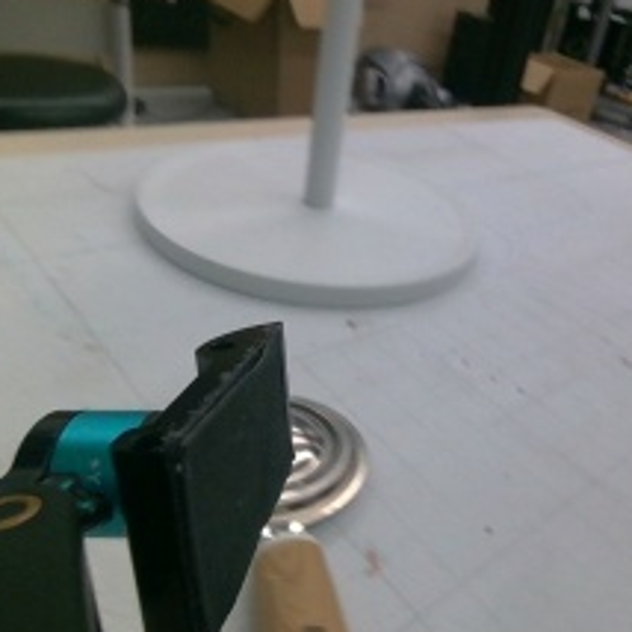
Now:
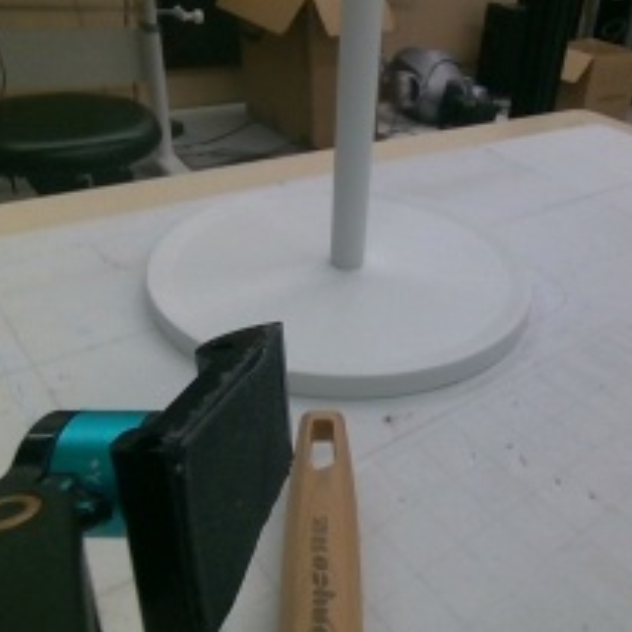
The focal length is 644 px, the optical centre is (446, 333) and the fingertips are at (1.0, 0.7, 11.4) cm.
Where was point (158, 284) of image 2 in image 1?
[147, 206]
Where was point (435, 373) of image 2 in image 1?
[392, 290]
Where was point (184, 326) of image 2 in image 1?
[175, 239]
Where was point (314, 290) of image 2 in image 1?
[288, 221]
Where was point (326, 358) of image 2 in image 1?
[298, 271]
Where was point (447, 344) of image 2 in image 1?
[404, 270]
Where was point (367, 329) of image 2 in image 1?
[335, 254]
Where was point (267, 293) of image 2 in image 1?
[246, 221]
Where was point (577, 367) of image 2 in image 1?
[515, 300]
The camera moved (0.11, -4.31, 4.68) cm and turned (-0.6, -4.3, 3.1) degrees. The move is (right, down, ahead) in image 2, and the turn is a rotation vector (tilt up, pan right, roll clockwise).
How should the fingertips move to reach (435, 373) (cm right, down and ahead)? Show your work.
Match in image 1: (392, 290)
Lens distortion: small
Corrected for the turn = (392, 290) rotated by (0.6, 4.3, -3.1) degrees = (438, 285)
Shift in y = 285 - 373 = -88 px
Pixels from centre = 285 - 333 = -48 px
Depth = (focal length × move down - pixels from centre × move ahead) / shift = (644 × (-4.31) - (-48) × 4.68) / (-88) = (-2775.64 - (-224.64)) / (-88) = -2551 / (-88) = 29.0 cm
Right of the camera = (x - centre x) × depth / focal length = (435 - 446) × 29.0 / 644 = -0.5 cm
Down from the camera = (y - centre y) × depth / focal length = (373 - 333) × 29.0 / 644 = 1.8 cm
Offset = (right, down, depth) - fingertips = (-0.5, 1.8, 29.0) - (1.0, 0.7, 11.4) = (-1.5, 1.1, 17.6) cm
Between the fingers? no
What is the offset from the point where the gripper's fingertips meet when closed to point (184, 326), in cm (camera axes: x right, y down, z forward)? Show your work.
Match in image 1: (175, 239)
Lens distortion: small
Corrected for the turn = (175, 239) rotated by (0.6, 4.3, -3.1) degrees = (225, 248)
Shift in y = 248 - 326 = -78 px
Pixels from centre = 248 - 333 = -85 px
Depth = (focal length × move down - pixels from centre × move ahead) / shift = (644 × (-4.31) - (-85) × 4.68) / (-78) = (-2775.64 - (-397.8)) / (-78) = -2377.84 / (-78) = 30.5 cm
Right of the camera = (x - centre x) × depth / focal length = (184 - 446) × 30.5 / 644 = -12.4 cm
Down from the camera = (y - centre y) × depth / focal length = (326 - 333) × 30.5 / 644 = -0.3 cm
Offset = (right, down, depth) - fingertips = (-12.4, -0.3, 30.5) - (1.0, 0.7, 11.4) = (-13.4, -1.0, 19.1) cm
Between the fingers? no
